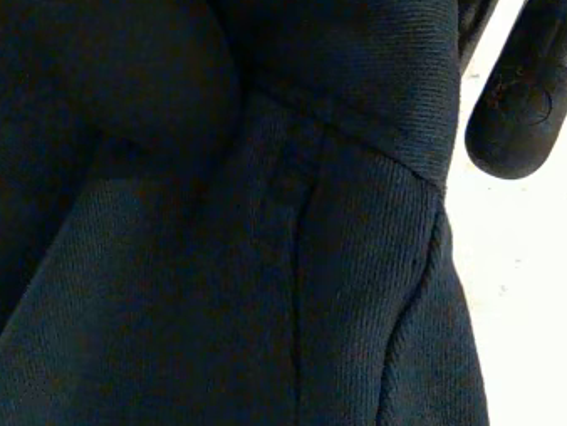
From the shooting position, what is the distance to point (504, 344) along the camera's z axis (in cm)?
58.9

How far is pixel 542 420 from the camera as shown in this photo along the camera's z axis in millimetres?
572

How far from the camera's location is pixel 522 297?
0.585 metres

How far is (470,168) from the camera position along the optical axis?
2.001ft

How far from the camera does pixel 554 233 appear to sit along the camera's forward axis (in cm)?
57.6

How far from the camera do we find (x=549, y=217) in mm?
579

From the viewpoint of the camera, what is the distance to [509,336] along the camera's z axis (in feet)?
1.929
